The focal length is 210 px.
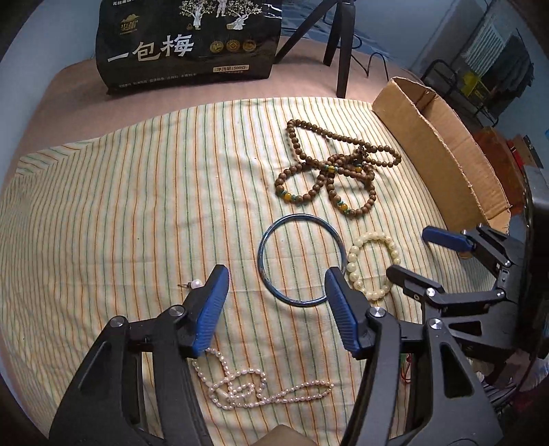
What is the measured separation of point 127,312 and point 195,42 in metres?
0.279

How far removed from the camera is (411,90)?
245mm

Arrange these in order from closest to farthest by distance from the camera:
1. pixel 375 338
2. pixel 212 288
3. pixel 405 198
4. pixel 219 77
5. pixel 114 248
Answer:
1. pixel 375 338
2. pixel 212 288
3. pixel 114 248
4. pixel 405 198
5. pixel 219 77

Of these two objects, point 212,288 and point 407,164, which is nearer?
point 212,288

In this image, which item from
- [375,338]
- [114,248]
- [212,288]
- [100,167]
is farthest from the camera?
[100,167]

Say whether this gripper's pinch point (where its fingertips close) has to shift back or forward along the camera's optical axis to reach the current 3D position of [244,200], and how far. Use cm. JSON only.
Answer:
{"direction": "forward", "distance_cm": 3.5}

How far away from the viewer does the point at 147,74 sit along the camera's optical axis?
0.181 meters

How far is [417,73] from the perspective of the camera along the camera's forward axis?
141.9 cm

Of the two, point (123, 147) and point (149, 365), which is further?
point (123, 147)

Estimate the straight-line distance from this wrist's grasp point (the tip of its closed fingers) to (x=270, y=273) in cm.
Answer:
1.8

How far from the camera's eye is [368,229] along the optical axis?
0.177 metres

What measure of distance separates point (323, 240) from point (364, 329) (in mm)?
98

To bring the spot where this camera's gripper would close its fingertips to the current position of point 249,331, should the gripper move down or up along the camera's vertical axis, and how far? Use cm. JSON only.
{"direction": "down", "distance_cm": 4.4}

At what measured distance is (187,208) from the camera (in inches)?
6.04

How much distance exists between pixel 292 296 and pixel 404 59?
2.264 m

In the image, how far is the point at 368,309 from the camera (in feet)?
0.252

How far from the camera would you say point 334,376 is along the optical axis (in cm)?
12.4

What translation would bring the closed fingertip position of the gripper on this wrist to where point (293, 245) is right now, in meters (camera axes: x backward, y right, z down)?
(-0.027, 0.014, -0.013)

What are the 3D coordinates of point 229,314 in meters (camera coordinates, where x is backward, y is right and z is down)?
(-0.130, -0.031, 0.066)

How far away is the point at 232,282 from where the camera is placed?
5.49 inches

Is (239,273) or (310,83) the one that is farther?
(310,83)

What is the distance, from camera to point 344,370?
126 millimetres

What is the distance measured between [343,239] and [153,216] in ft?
0.504

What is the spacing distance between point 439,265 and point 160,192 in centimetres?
28.7

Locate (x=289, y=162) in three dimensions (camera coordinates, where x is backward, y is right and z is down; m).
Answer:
(-0.188, 0.013, -0.049)

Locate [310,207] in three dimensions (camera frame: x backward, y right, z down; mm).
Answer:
(-174, 30, -7)

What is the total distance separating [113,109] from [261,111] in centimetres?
18.9
